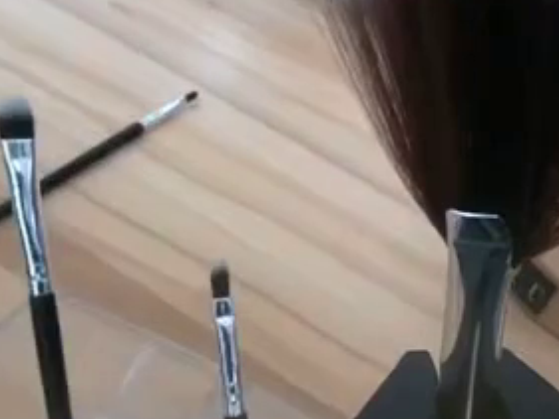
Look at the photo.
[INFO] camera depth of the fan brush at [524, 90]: 84 millimeters
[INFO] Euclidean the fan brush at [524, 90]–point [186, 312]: 216 millimeters
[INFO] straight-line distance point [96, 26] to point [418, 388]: 364 millimeters
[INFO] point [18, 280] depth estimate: 285 millimeters
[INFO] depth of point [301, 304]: 284 millimeters
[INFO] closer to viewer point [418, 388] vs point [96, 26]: Point [418, 388]
